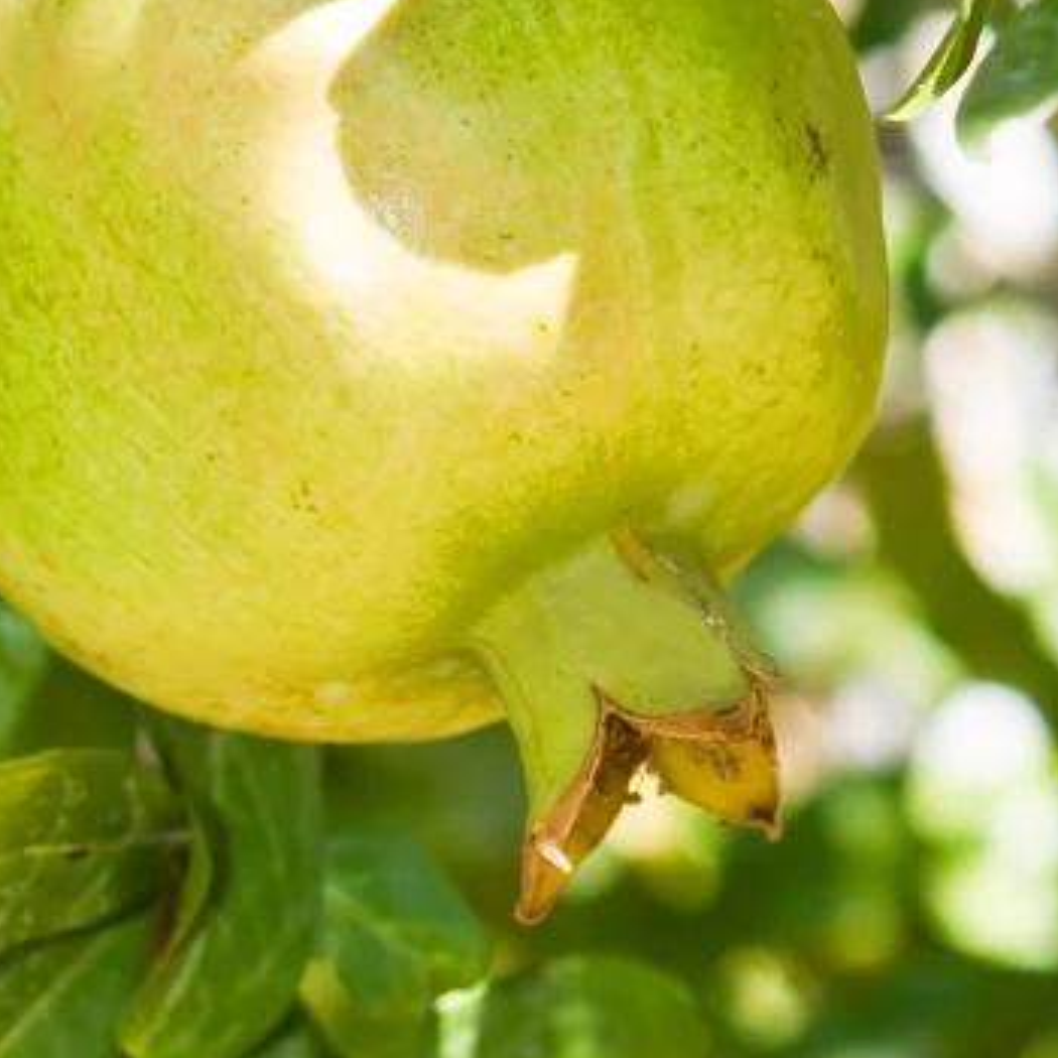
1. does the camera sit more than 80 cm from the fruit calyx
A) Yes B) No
B
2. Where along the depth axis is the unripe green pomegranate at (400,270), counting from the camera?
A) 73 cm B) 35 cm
B
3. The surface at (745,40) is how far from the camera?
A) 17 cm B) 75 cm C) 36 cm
C
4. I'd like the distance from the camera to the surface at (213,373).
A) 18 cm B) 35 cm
B
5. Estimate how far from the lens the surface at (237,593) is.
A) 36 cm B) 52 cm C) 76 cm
A
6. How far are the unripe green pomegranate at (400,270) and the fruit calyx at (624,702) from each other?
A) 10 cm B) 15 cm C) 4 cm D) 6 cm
C
